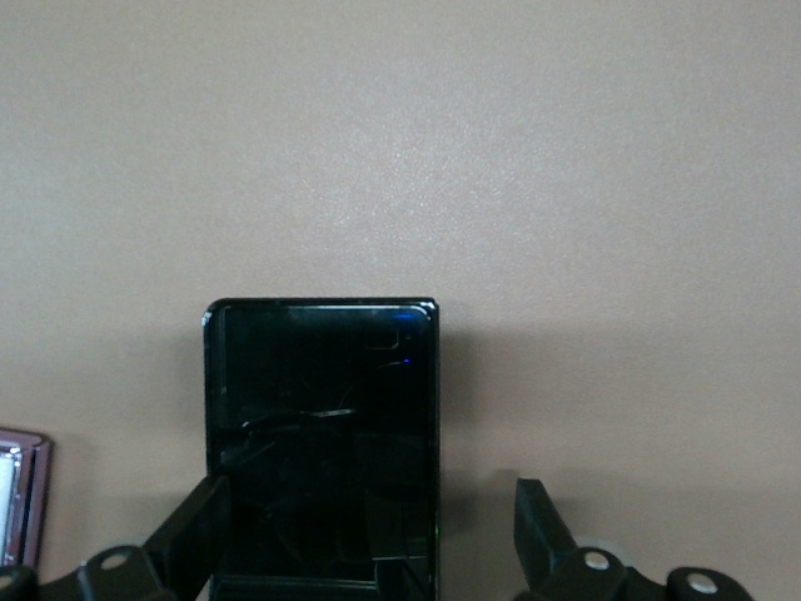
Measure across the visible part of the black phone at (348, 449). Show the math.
Actual span: about 6.9 cm
Endpoints: (207, 449), (438, 449)
Apparent span = 438 - 207 = 231 px
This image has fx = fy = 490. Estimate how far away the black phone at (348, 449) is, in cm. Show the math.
Depth = focal length * actual span / apparent span = 490 * 6.9 / 231 = 14.6 cm
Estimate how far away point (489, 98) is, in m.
0.15
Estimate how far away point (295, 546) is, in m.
0.14
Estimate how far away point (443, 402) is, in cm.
15.6
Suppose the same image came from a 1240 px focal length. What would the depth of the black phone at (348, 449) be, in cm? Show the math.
Depth = focal length * actual span / apparent span = 1240 * 6.9 / 231 = 37.0 cm
